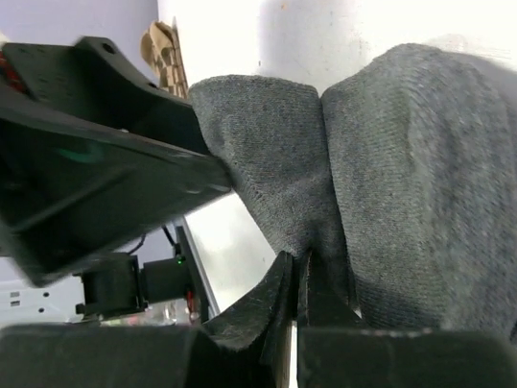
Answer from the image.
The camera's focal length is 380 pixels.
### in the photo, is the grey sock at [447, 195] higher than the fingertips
yes

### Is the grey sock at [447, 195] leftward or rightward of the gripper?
right

